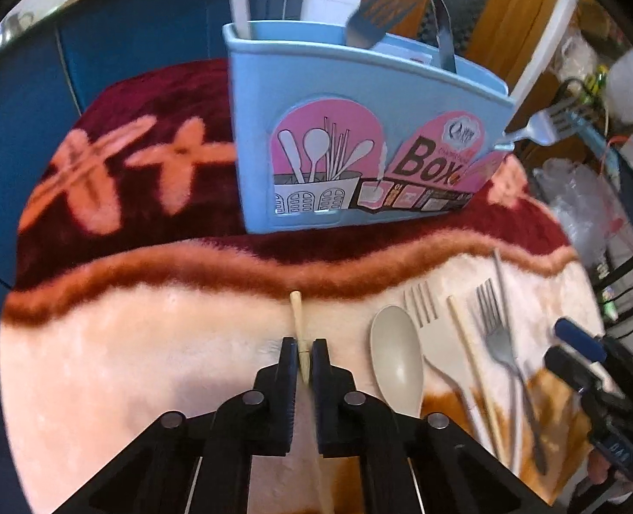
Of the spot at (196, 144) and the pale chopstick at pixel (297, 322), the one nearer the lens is the pale chopstick at pixel (297, 322).
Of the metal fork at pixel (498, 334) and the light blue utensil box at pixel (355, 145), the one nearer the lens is the light blue utensil box.
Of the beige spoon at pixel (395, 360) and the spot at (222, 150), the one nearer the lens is the beige spoon at pixel (395, 360).
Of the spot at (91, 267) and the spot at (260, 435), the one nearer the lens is the spot at (260, 435).
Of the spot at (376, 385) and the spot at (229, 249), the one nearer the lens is the spot at (376, 385).
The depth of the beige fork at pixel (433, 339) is thirteen centimetres.
